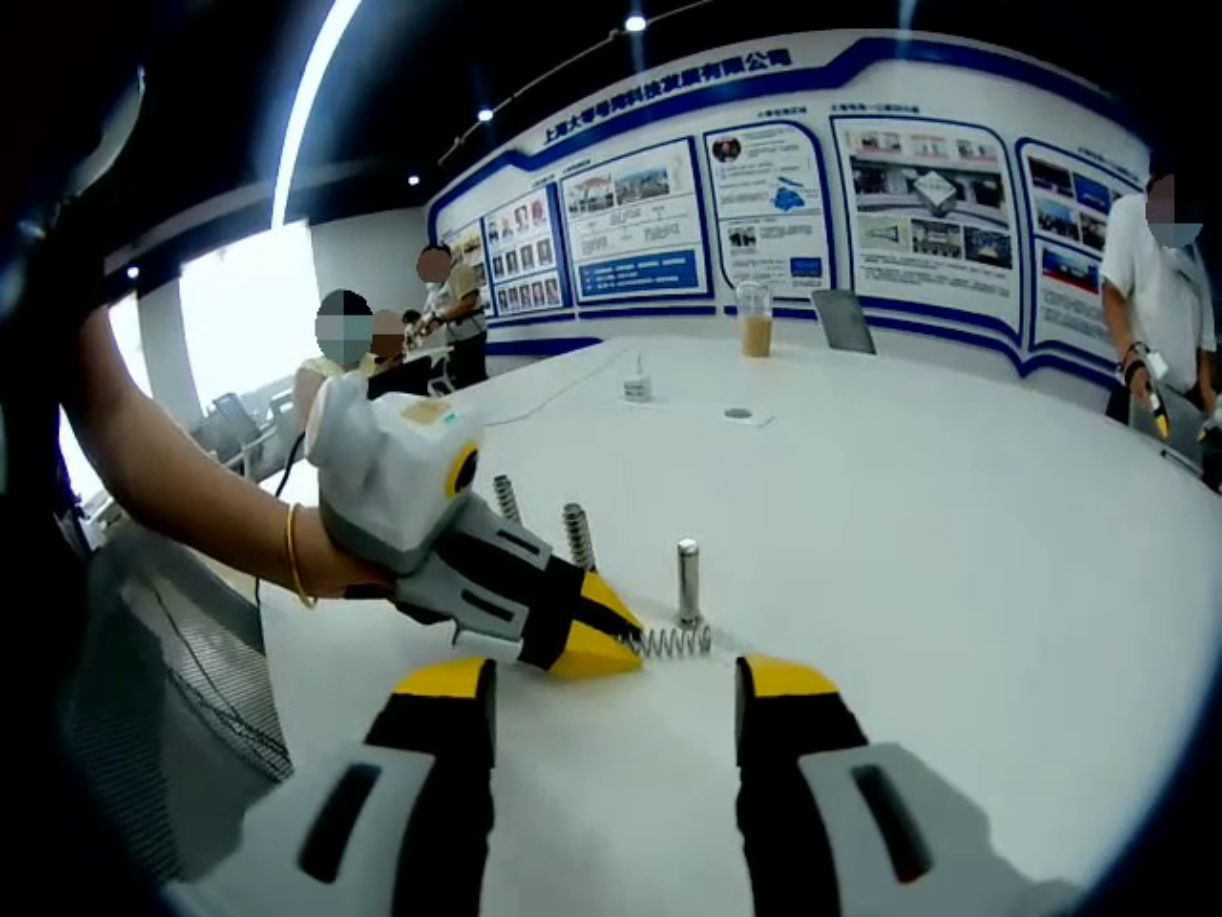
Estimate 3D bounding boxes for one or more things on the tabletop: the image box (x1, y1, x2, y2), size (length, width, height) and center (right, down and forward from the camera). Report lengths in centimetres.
- silver metal pin: [678, 539, 703, 629], [1.1, 0.8, 5.8], [4.3, 7.3, 21.1] cm

